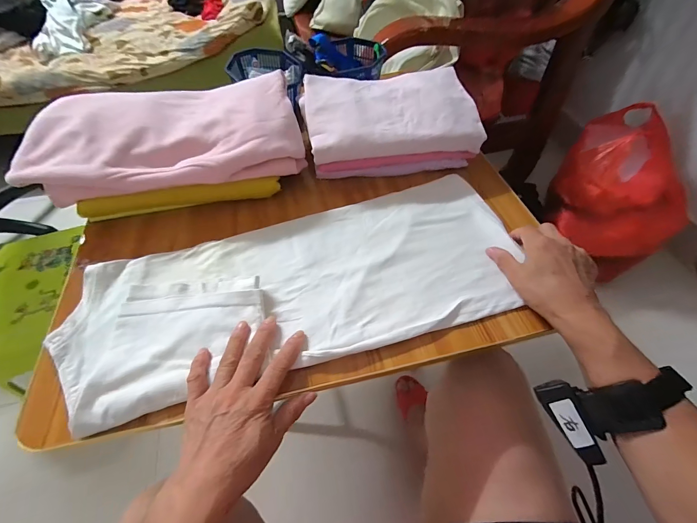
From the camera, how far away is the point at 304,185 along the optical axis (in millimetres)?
495

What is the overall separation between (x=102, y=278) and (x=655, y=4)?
58.70 inches

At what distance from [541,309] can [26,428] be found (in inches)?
19.54

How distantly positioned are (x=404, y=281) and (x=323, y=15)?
3.996 ft

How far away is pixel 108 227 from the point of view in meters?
0.438

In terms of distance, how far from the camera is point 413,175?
501mm

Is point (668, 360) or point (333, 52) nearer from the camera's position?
point (333, 52)

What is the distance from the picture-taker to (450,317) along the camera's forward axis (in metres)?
0.347

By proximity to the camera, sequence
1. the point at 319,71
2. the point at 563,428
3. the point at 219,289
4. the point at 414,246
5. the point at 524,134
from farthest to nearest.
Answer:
1. the point at 524,134
2. the point at 319,71
3. the point at 414,246
4. the point at 219,289
5. the point at 563,428

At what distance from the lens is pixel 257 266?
0.392 metres

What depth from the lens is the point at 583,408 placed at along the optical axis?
29.3cm

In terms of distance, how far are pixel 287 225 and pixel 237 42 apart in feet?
3.443

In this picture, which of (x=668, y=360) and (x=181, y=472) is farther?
(x=668, y=360)

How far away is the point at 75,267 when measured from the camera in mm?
401

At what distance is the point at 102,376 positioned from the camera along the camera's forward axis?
29.9 centimetres

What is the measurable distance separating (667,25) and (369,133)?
3.575 feet

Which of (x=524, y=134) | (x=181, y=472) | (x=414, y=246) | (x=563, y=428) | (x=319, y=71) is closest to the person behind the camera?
(x=181, y=472)

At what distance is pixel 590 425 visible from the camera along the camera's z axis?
0.950 feet

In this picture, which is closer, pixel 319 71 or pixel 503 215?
pixel 503 215

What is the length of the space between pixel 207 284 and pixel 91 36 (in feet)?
4.579

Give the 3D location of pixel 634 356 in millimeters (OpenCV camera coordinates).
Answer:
(247, 82, 275)

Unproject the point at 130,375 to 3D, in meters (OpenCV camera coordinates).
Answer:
(-0.210, 0.109, 0.308)

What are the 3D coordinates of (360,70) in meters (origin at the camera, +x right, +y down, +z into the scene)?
(0.023, -0.344, 0.575)
